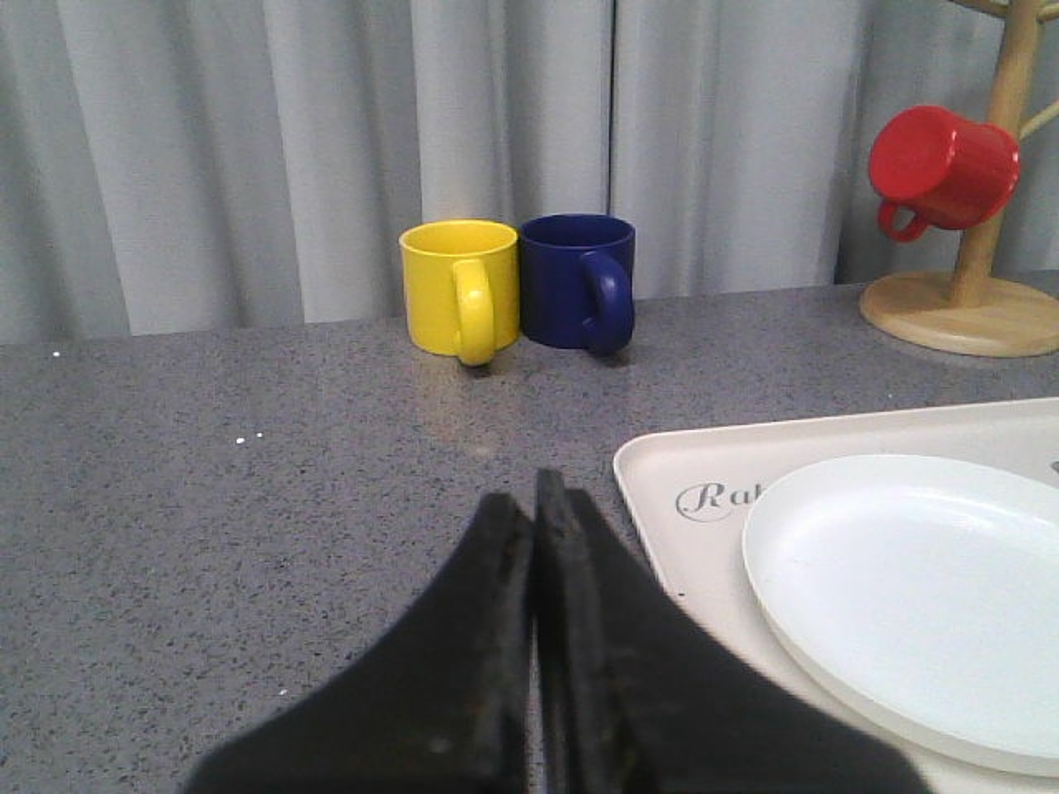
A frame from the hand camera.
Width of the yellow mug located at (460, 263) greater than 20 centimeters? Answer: no
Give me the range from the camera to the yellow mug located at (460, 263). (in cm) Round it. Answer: 57
